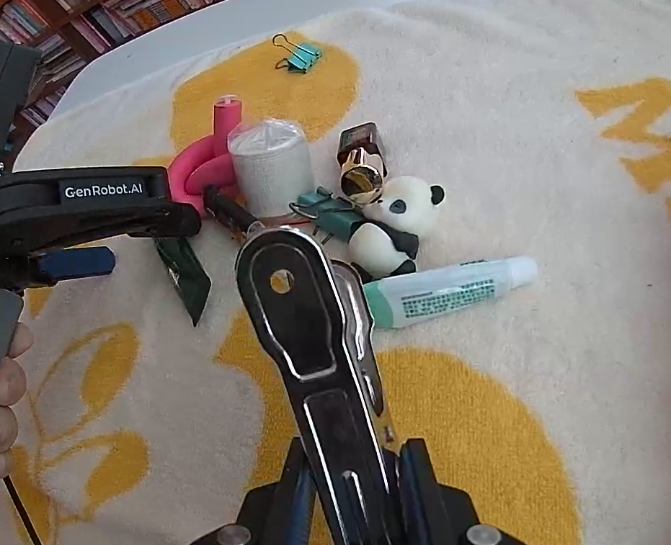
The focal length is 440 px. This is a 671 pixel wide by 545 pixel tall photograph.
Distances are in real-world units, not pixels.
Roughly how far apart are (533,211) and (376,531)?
15.6 centimetres

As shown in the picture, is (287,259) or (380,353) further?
(380,353)

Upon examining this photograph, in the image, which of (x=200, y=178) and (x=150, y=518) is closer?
(x=150, y=518)

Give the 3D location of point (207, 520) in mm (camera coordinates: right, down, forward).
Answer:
(-59, 109, 169)

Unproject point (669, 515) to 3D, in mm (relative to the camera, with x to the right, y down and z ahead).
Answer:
(125, 85, 110)

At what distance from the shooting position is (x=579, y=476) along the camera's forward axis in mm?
131

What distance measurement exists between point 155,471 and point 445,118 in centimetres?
24.1

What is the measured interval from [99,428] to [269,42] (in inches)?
11.84

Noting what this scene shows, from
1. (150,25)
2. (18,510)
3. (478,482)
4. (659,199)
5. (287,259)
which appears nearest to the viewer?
(287,259)

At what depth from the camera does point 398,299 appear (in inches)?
6.81

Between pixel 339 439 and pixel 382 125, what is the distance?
19.3 centimetres

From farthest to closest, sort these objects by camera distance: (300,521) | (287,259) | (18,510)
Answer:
(18,510) > (287,259) > (300,521)

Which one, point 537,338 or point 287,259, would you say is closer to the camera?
point 287,259

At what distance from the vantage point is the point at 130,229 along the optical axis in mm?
190

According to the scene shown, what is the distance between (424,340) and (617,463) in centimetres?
9.3

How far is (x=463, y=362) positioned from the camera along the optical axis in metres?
0.17

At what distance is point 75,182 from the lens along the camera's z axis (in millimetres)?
143

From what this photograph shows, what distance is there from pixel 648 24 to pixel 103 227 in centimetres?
36.4

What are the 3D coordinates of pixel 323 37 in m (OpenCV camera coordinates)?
(-0.011, -0.187, 0.314)

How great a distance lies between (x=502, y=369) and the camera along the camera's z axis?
161 mm

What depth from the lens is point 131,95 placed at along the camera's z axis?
15.29 inches

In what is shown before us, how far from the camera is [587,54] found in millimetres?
224

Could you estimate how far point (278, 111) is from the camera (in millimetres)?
282
